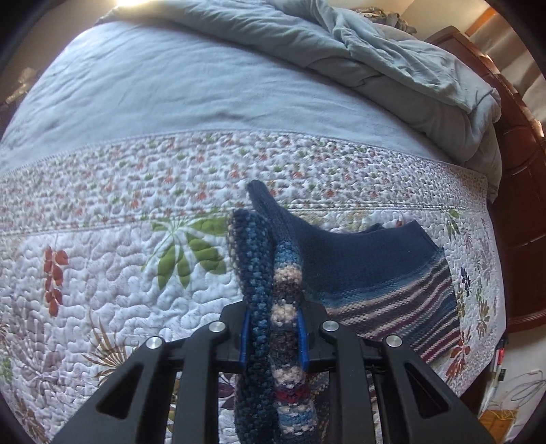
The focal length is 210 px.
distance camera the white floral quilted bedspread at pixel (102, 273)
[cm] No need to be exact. About 20 centimetres
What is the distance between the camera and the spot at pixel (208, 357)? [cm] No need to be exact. About 6 centimetres
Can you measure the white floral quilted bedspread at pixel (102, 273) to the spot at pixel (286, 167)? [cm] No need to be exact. About 32 centimetres
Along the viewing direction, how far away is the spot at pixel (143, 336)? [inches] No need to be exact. About 8 inches
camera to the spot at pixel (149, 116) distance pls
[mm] About 299 millimetres
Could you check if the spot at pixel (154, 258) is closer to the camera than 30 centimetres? Yes
